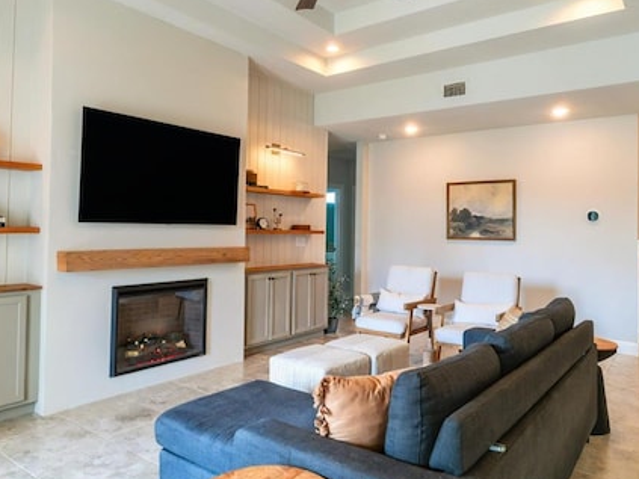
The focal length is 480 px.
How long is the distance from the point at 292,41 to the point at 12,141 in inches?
100

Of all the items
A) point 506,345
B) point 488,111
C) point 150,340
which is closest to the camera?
point 506,345

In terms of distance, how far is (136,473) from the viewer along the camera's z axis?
2709 mm

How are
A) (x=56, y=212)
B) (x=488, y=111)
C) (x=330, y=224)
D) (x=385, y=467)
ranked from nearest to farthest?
(x=385, y=467)
(x=56, y=212)
(x=488, y=111)
(x=330, y=224)

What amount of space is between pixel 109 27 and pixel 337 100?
2.80 m

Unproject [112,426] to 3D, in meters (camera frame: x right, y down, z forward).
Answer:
(-1.36, 1.23, 3.32)

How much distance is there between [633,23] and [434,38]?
1623 millimetres

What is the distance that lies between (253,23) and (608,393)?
445 cm

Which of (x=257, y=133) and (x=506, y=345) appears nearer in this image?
(x=506, y=345)

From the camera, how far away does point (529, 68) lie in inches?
172

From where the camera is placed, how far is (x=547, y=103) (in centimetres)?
463

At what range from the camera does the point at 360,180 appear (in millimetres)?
7091

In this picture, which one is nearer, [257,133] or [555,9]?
[555,9]

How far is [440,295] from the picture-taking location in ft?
21.0

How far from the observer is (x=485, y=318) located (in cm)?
463

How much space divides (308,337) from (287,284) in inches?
31.3

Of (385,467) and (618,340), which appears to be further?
(618,340)

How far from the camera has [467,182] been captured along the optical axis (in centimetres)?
618

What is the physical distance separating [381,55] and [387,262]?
3.14 metres

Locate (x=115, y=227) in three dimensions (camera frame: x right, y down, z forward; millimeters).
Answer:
(-1574, -101, 3825)

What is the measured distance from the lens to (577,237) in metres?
5.40

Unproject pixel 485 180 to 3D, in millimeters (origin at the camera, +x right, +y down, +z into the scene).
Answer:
(2147, -763, 6039)

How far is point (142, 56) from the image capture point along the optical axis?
3.92 meters
